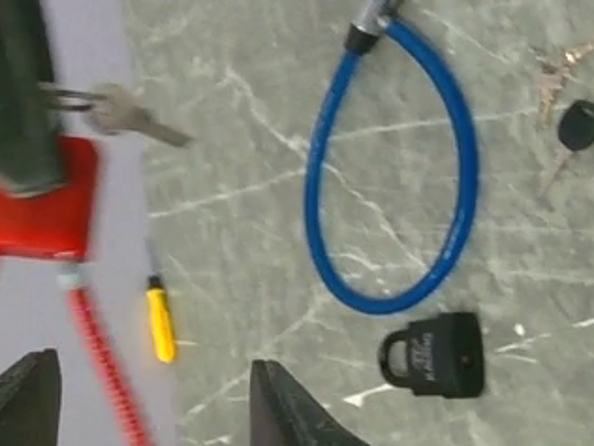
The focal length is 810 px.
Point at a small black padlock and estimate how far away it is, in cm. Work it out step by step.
Location: (431, 354)
Opposite edges: (431, 318), (431, 394)
Size in the image = 394 - 318 = 76 px
True size ≈ 5.1 cm
Depth = focal length × true size / size in the image = 810 × 5.1 / 76 = 54.4 cm
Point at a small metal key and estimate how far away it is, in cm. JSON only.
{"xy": [579, 128], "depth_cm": 48.3}
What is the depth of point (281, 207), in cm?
74.0
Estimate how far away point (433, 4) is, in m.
0.59
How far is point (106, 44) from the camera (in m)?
1.02
